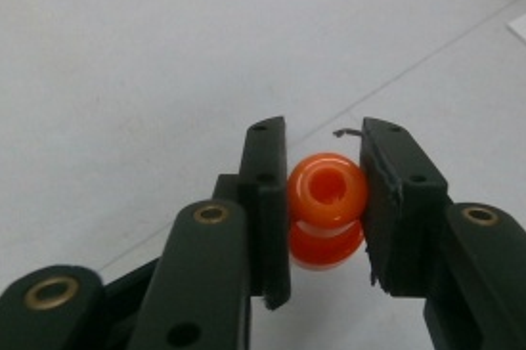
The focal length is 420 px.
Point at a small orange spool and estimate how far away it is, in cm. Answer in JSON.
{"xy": [326, 188], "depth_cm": 10.6}
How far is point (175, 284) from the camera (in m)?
0.061
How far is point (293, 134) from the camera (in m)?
0.171
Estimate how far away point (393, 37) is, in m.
0.198
